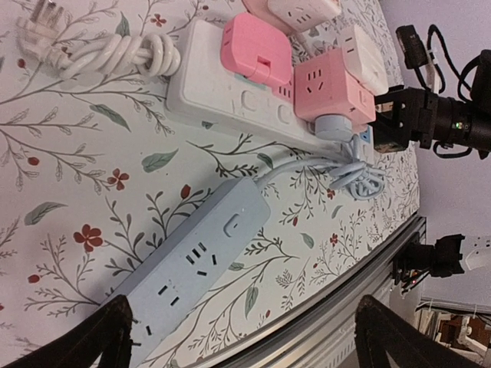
Is pulling the white power strip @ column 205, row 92 to the right in the photo a way to move it away from the plug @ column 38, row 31?
Answer: Yes.
Seen from the camera, is the motion left or right when the hand shifts sideways from where the plug is to where the white power strip is?
Answer: Right.
Suppose a depth sensor read the pink cube @ column 326, row 90 as exactly as far away as the plug, and the reading for the plug was accurate. Was the reading for the pink cube @ column 326, row 90 too high or too low?
Answer: Too low.
For an observer way out past the plug and the pink cube @ column 326, row 90, facing the camera, which would be the foreground object, the pink cube @ column 326, row 90 or the plug?
Answer: The pink cube.
Starting a slow downward pan at the top of the picture, which would a viewer see before the other: the pink cube @ column 326, row 90 or the plug?
Answer: The plug.
Nudging the pink cube @ column 326, row 90 so it sits further from the image's vertical centre line means moving it which way, left or right?
Answer: Right.
